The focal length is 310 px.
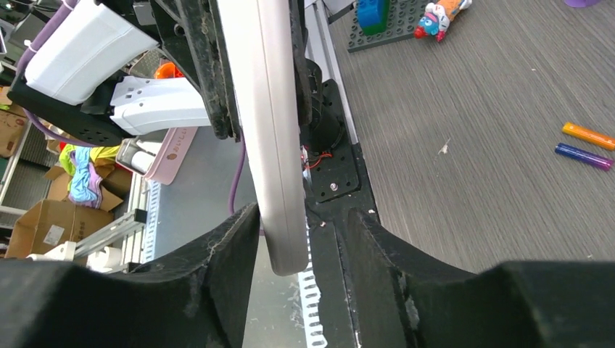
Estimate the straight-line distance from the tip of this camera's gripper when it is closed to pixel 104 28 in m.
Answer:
0.25

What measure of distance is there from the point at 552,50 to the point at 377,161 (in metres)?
0.23

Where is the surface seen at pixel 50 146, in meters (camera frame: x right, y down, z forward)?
(-2.365, -0.265, 2.833)

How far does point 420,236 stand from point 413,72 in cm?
22.7

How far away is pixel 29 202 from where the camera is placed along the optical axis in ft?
9.24

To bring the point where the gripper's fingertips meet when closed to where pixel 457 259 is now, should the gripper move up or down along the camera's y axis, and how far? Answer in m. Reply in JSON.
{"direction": "down", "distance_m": 0.071}

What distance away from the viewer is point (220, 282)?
0.273 feet

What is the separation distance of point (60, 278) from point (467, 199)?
1.205ft

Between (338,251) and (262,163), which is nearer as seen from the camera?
(262,163)

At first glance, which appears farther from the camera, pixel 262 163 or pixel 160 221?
pixel 160 221

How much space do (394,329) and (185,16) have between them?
10.3 centimetres

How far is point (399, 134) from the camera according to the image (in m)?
0.41

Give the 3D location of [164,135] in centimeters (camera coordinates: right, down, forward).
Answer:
(-32.5, -8.8, 70.3)

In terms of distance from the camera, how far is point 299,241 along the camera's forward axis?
127 mm

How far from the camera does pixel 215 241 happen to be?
9.5 centimetres

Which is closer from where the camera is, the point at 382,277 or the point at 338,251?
the point at 382,277

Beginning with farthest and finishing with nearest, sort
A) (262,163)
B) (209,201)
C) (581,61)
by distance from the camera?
(209,201)
(581,61)
(262,163)

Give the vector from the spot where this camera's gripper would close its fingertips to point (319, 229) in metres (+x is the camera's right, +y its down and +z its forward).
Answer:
(0.017, 0.057, 0.277)

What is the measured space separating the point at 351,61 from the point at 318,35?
0.375 ft

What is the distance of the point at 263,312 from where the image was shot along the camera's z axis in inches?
17.05

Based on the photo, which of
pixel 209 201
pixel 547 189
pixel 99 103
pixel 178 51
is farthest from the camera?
pixel 209 201

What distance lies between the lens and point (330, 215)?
1.398ft

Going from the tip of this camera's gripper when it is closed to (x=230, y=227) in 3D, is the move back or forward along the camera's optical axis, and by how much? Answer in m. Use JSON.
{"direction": "back", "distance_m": 0.041}

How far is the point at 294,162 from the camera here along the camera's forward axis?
4.10 inches

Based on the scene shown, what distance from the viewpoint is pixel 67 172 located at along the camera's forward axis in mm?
2347

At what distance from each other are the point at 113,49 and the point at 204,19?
0.25 meters

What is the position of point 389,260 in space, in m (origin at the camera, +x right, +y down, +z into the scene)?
(0.021, 0.022, 0.081)
